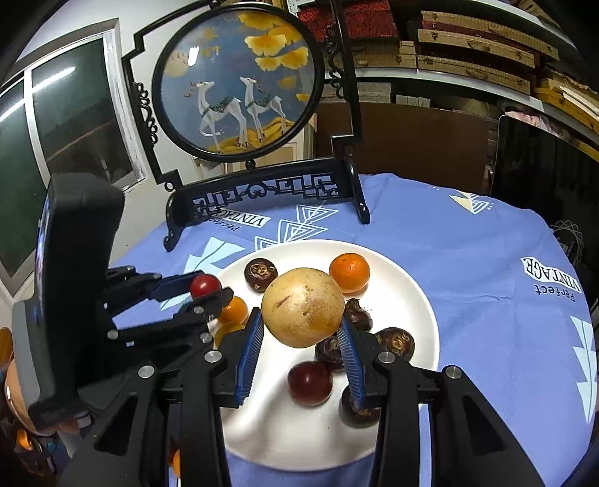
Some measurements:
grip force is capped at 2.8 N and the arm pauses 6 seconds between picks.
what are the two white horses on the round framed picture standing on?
they look like deer rather than horses, standing on a yellow-gold patch of ground.
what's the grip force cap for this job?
2.8 N
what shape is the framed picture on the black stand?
round
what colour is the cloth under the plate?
blue with some white print
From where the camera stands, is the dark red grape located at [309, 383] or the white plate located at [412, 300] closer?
The dark red grape.
